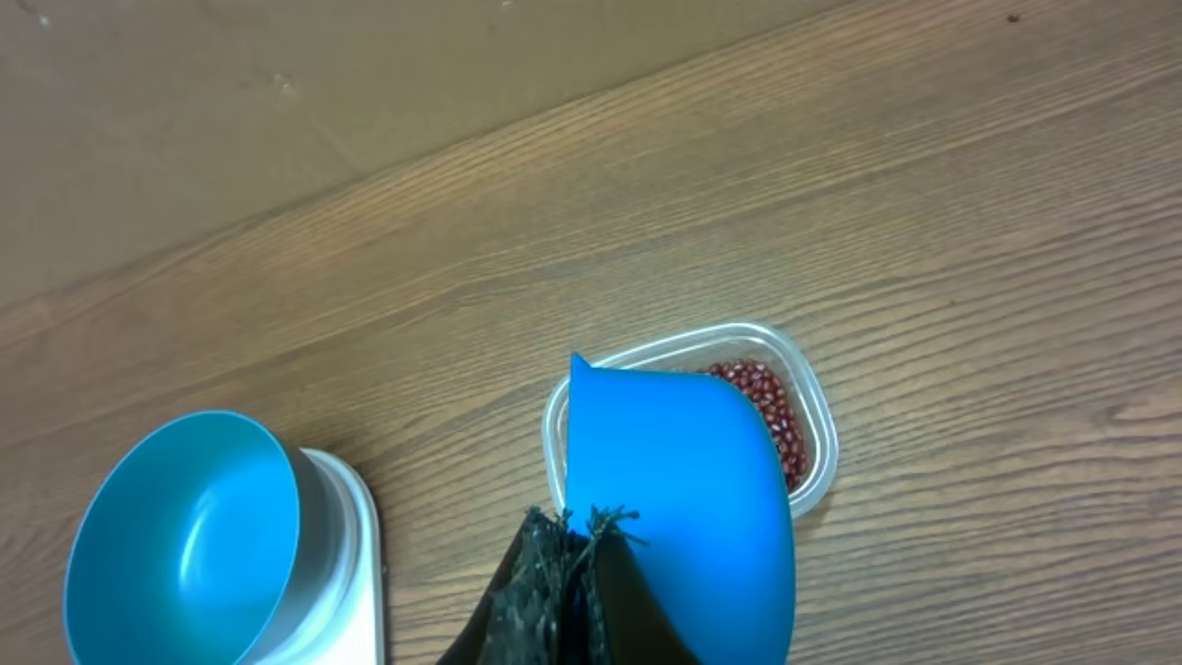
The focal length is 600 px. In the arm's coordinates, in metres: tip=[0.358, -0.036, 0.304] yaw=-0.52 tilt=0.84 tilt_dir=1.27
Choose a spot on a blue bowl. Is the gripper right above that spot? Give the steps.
Blue bowl: at (204, 545)
Spot straight below the gripper: (703, 566)
Offset right in the picture ≈ -0.349 m
Offset up in the picture ≈ 0.011 m
Picture right, in the arm's axes = (cos(yaw), sin(yaw)) = (cos(-0.52), sin(-0.52)) = (0.868, -0.497)
Picture up, in the arm's axes = (-sin(yaw), cos(yaw)) = (0.497, 0.868)
Move = offset right * picture right + offset up * picture up = -0.349 * (0.868, -0.497) + 0.011 * (0.497, 0.868) = (-0.297, 0.183) m
Target = tip + move = (0.358, -0.036) + (-0.297, 0.183) = (0.061, 0.147) m
Distance to move = sqrt((-0.297)^2 + 0.183^2) = 0.349 m
Lined up (within 0.02 m)? 0.349 >= 0.02, so no
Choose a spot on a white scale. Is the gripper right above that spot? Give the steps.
White scale: at (338, 636)
Spot straight below the gripper: (703, 566)
Offset right in the picture ≈ -0.239 m
Offset up in the picture ≈ -0.045 m
Picture right, in the arm's axes = (cos(yaw), sin(yaw)) = (cos(-0.52), sin(-0.52)) = (0.868, -0.497)
Picture up, in the arm's axes = (-sin(yaw), cos(yaw)) = (0.497, 0.868)
Move = offset right * picture right + offset up * picture up = -0.239 * (0.868, -0.497) + (-0.045) * (0.497, 0.868) = (-0.230, 0.080) m
Target = tip + move = (0.358, -0.036) + (-0.230, 0.080) = (0.128, 0.044) m
Distance to move = sqrt((-0.230)^2 + 0.080^2) = 0.244 m
Lined up (within 0.02 m)? 0.244 >= 0.02, so no
